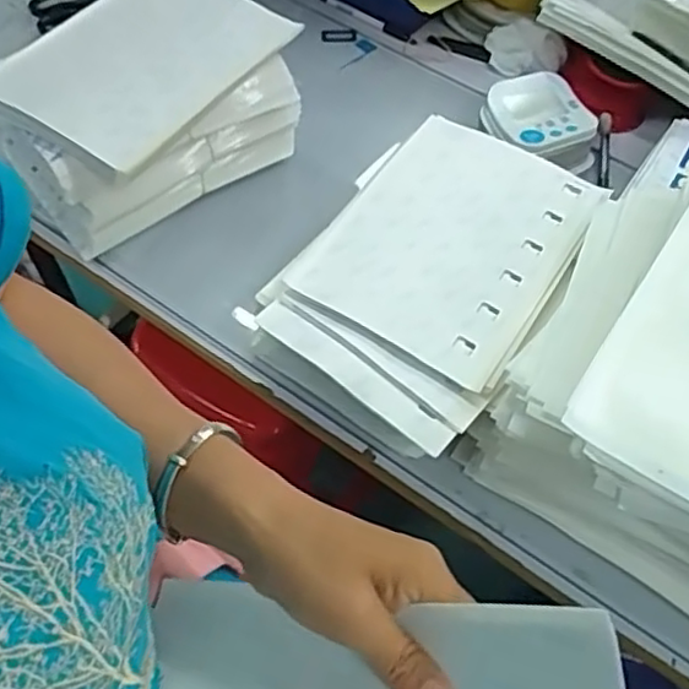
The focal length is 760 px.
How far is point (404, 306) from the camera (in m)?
0.572
